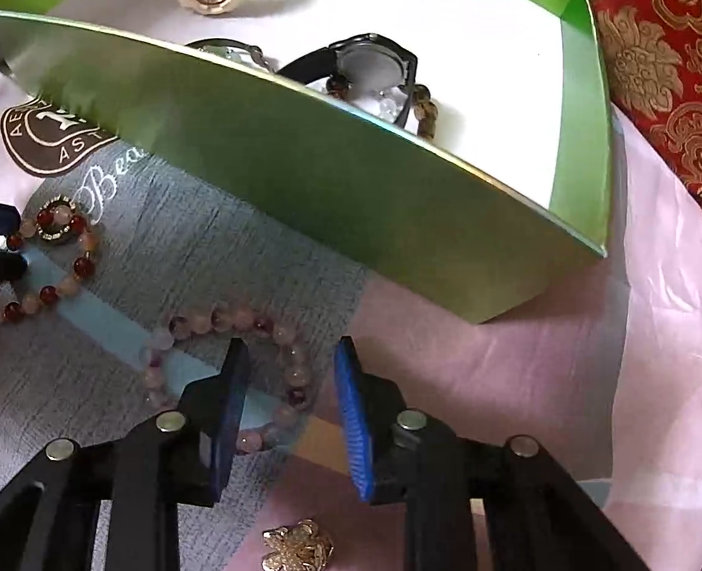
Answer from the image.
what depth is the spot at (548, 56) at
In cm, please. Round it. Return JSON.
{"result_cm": 18}
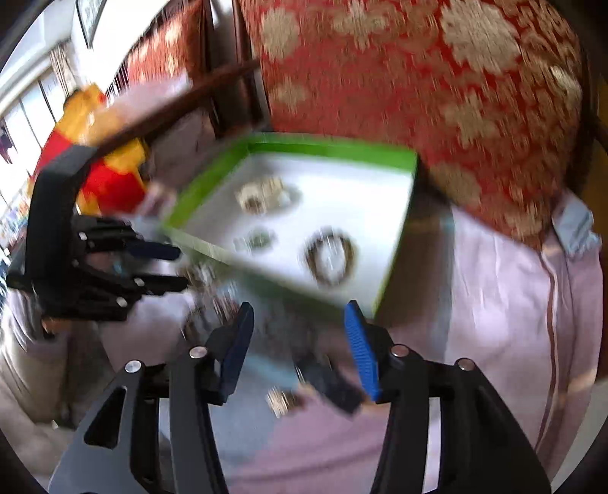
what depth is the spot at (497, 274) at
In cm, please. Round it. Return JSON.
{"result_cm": 19}
